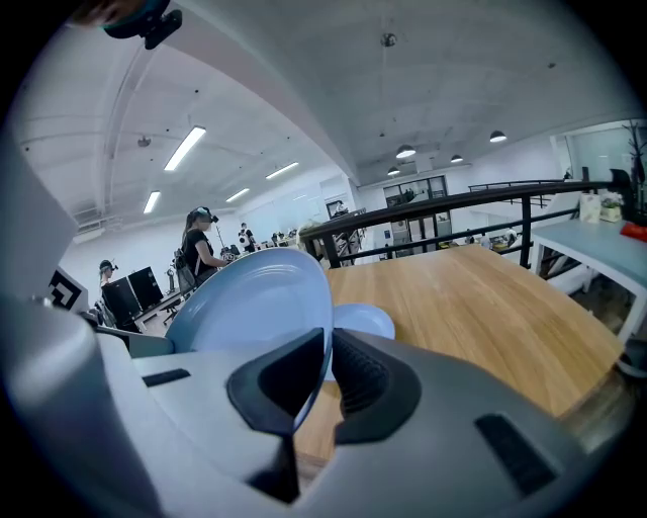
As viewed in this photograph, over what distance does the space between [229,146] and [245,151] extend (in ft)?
1.696

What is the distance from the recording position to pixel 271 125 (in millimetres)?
2910

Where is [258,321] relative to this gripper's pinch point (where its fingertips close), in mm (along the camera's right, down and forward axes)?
(-78, 25, 56)

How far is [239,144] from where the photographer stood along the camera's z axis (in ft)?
10.165

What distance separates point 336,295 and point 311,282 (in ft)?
1.494

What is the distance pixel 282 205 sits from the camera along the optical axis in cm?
542.3

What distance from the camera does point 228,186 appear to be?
4.995 metres

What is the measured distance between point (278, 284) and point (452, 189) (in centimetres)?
782.4

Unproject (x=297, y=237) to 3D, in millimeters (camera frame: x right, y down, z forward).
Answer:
(-223, -125, 1046)

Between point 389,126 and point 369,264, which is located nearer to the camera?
point 369,264

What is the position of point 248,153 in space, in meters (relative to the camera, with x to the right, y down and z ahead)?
(-2.308, -2.884, 3.538)

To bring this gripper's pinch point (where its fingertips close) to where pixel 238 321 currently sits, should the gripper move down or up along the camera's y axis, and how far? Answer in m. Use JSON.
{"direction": "down", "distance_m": 0.032}

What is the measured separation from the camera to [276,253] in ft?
0.635

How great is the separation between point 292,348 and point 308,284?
0.282 feet

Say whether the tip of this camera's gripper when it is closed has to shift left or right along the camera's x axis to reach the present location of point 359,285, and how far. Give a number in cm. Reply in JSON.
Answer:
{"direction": "right", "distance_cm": 13.0}

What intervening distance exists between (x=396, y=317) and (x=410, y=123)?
17.367ft

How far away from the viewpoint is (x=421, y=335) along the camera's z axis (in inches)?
11.74

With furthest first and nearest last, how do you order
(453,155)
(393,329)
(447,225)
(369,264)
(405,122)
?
1. (447,225)
2. (453,155)
3. (405,122)
4. (369,264)
5. (393,329)

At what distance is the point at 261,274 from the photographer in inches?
7.90

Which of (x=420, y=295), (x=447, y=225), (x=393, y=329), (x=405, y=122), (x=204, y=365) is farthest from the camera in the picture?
(x=447, y=225)

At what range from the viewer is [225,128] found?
2.352m

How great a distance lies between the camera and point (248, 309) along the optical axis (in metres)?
0.178

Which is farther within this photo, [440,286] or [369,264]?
[369,264]

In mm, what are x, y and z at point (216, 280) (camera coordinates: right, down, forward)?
(-174, 40, 201)

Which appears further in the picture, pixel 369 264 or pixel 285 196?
pixel 285 196

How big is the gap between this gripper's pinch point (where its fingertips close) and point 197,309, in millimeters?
204

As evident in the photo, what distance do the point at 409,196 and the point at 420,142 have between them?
87.05 inches
